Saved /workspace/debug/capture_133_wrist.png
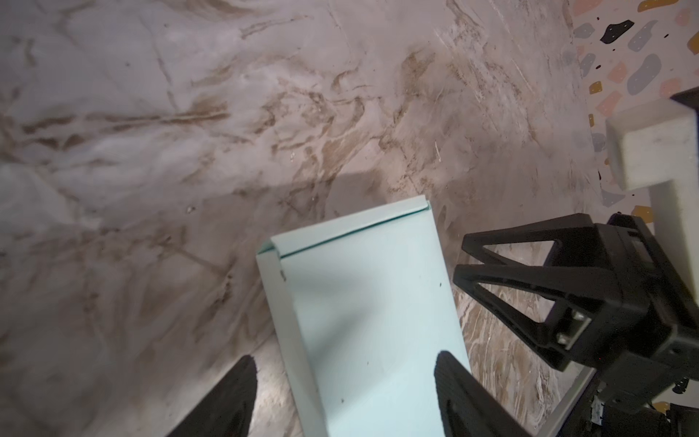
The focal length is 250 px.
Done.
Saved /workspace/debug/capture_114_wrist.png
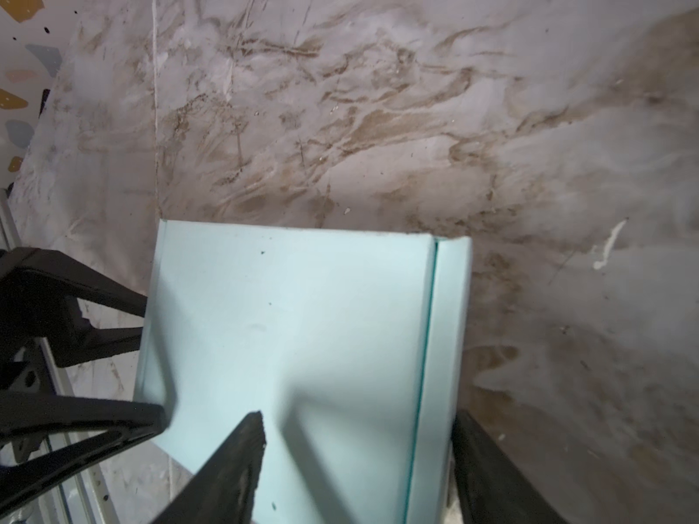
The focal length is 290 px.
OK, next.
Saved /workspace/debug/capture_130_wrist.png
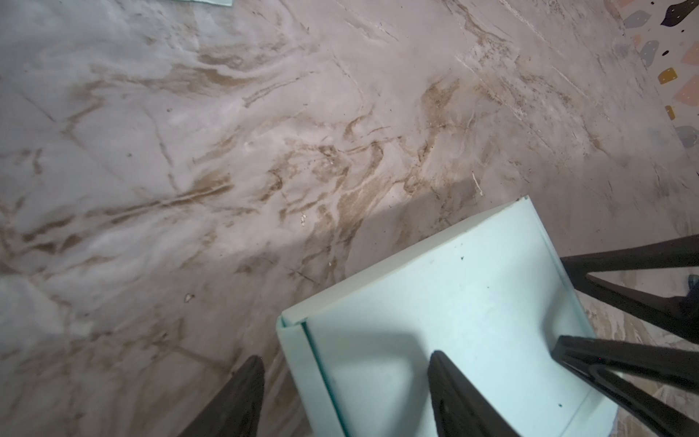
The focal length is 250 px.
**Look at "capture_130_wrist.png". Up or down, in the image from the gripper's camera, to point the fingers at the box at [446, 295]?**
up

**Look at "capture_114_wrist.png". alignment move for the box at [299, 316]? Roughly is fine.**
1 in left, 1 in up

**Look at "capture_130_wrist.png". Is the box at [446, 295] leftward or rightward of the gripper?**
right

